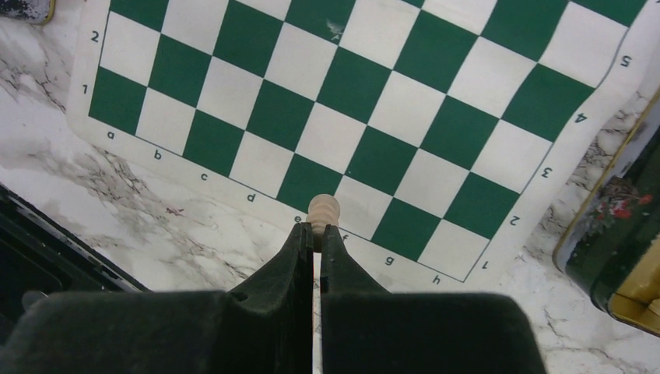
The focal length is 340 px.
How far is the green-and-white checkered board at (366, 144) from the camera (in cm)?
23.2
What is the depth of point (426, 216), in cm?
23.3
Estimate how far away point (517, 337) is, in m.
0.031
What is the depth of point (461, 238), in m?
0.235
